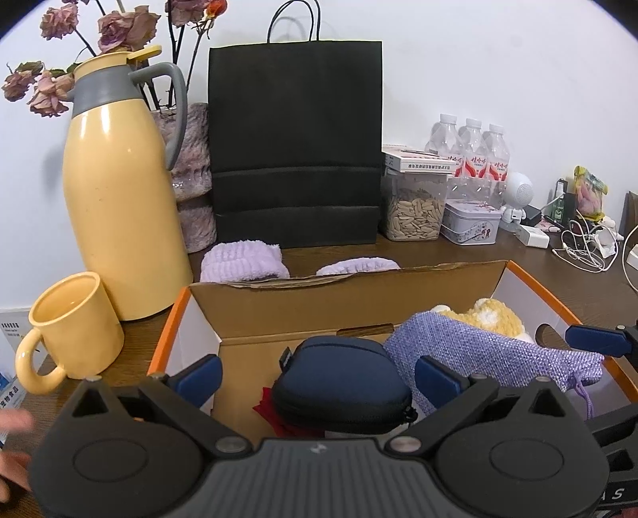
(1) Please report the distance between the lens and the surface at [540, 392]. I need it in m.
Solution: 0.074 meters
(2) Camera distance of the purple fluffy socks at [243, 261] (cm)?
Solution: 32.0 centimeters
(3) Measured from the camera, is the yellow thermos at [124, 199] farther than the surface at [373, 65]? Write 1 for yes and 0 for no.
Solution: 0
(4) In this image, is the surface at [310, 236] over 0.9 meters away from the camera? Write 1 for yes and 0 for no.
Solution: 0
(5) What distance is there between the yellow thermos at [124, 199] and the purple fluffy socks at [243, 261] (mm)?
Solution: 151 millimeters
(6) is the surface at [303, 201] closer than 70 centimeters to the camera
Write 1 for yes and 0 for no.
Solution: 1
